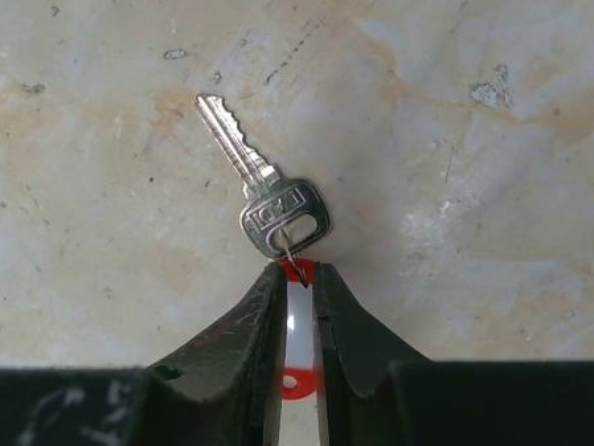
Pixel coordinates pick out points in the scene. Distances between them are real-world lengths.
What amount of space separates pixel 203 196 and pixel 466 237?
7.8cm

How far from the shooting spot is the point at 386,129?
0.471ft

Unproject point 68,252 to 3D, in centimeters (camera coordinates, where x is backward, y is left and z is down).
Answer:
(-16.2, 7.1, 0.9)

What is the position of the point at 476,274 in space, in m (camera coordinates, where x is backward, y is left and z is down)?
(-0.154, -0.054, 0.015)

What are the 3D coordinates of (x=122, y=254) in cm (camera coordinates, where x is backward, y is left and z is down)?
(-16.1, 5.3, 1.0)

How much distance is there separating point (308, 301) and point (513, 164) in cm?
7.2

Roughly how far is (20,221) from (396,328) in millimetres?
120

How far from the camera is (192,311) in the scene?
0.541ft

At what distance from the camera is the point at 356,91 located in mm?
141

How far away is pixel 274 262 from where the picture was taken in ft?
0.518

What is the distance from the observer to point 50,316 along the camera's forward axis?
0.170 metres

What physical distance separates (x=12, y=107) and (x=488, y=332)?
157 mm

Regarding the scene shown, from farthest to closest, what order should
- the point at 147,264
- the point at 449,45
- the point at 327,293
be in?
the point at 147,264 > the point at 449,45 > the point at 327,293

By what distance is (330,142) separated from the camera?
5.75 inches

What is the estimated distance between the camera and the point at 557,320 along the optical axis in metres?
0.156

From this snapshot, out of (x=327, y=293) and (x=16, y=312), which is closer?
(x=327, y=293)

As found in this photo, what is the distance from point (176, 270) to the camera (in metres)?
0.161

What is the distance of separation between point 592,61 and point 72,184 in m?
0.151

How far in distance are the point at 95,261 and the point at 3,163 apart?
1.56 inches

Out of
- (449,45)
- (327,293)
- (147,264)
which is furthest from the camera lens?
(147,264)

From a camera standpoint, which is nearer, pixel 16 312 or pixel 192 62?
pixel 192 62

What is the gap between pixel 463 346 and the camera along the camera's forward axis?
16.1 centimetres

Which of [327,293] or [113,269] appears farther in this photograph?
[113,269]
